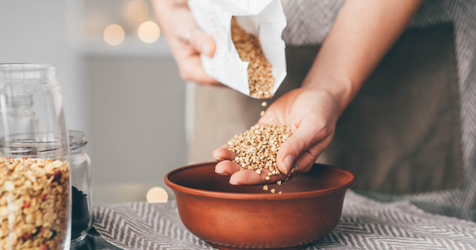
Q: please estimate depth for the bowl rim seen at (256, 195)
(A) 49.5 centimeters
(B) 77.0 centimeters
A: (A) 49.5 centimeters
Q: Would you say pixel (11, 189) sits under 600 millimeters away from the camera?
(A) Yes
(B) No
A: (A) Yes
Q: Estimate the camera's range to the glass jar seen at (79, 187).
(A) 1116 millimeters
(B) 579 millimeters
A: (B) 579 millimeters
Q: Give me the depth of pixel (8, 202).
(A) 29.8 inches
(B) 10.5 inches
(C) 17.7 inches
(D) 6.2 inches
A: (C) 17.7 inches
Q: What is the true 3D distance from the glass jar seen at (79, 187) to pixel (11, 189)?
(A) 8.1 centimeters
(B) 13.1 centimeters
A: (B) 13.1 centimeters
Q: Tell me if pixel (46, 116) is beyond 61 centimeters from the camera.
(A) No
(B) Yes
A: (A) No
